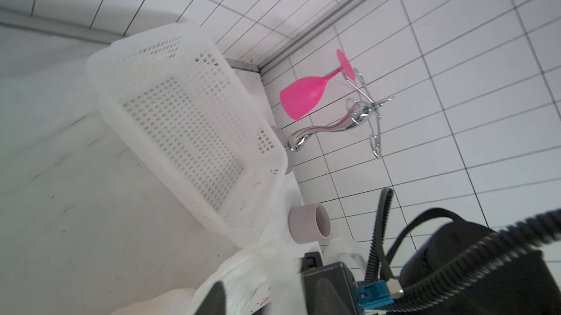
teleop check: sideways distance from claw to the white basket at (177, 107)?
A) 7 in to the left B) 7 in to the right
-> A) 7 in to the left
How far ahead of the fingertips is the white basket, measured along the gripper's pointing direction?
A) 9 in B) 16 in
-> B) 16 in
